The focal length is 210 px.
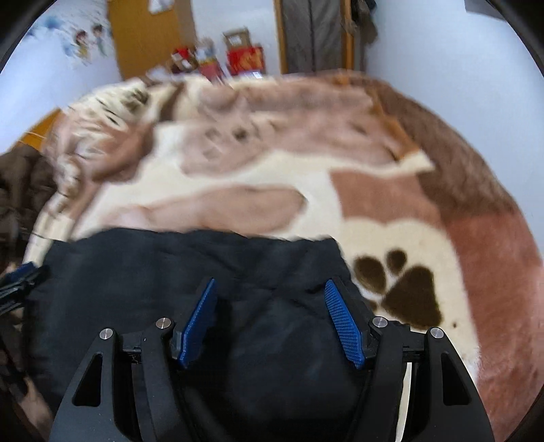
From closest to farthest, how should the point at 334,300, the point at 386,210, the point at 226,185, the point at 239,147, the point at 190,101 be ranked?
1. the point at 334,300
2. the point at 386,210
3. the point at 226,185
4. the point at 239,147
5. the point at 190,101

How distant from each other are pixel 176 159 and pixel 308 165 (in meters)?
0.301

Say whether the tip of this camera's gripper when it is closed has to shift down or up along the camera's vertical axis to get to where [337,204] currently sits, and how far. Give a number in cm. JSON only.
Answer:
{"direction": "up", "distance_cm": 6.8}

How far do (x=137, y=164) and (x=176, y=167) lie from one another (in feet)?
0.502

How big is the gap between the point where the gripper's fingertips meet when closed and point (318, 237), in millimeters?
132

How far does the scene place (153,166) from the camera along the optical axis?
0.430 metres

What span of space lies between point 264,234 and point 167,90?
65.3 cm

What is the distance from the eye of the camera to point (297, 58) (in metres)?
2.005

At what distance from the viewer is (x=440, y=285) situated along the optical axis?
16.8cm

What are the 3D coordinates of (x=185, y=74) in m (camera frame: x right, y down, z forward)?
(-0.778, -1.405, 1.415)

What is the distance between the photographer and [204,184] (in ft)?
1.135

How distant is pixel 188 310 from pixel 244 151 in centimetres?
35.6

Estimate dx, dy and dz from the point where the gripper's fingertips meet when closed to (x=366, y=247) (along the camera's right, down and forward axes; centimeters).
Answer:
(11.1, -1.4, 9.6)

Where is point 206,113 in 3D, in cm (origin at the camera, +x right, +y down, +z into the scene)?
(-20.1, -36.1, 56.6)

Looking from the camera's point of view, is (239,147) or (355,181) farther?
(239,147)

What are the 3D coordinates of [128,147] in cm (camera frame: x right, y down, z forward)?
(-39.3, -22.3, 44.9)

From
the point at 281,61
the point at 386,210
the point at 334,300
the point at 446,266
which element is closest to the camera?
the point at 334,300

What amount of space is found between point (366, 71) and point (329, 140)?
7.673 feet

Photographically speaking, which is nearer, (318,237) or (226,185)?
(318,237)

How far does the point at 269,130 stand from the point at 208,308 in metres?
0.420

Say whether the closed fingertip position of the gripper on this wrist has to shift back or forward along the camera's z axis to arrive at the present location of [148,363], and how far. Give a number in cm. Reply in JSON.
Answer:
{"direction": "back", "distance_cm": 7.9}

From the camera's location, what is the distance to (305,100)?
1.604 ft

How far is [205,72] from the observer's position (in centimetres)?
165.4

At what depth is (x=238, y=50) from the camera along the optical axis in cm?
165.3

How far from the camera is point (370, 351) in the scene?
0.061m

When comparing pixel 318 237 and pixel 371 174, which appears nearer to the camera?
pixel 318 237

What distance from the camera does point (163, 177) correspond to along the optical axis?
1.301ft
